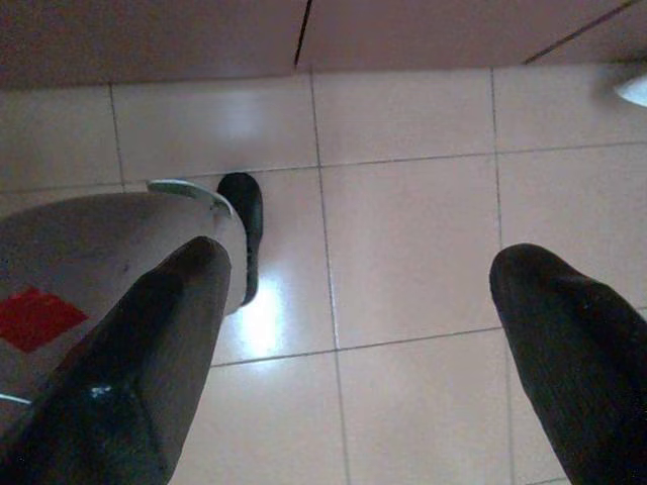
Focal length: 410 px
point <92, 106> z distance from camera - 57.3 centimetres
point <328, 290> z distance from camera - 64.4 centimetres
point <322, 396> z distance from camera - 65.9 centimetres
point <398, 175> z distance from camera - 64.2 centimetres
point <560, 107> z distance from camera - 66.7 centimetres
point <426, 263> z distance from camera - 66.1 centimetres
